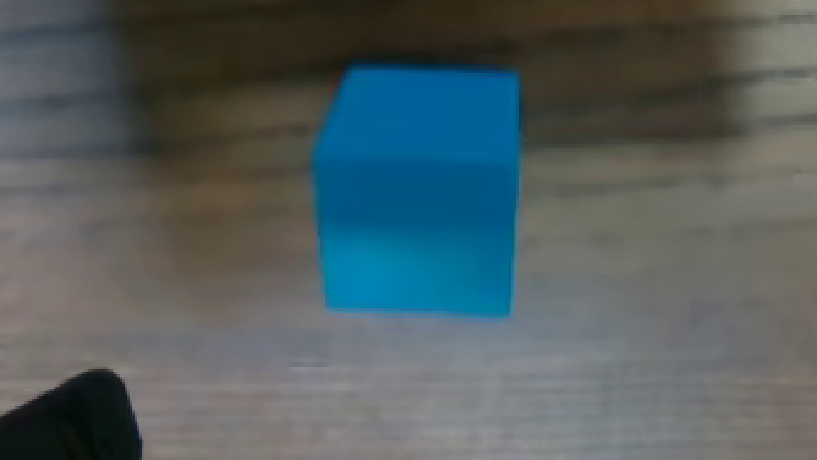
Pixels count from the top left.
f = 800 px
the small blue cube located at [417, 143] measured width: 1.0 inches
the small blue cube located at [417, 143] distance to camera: 4.1 inches
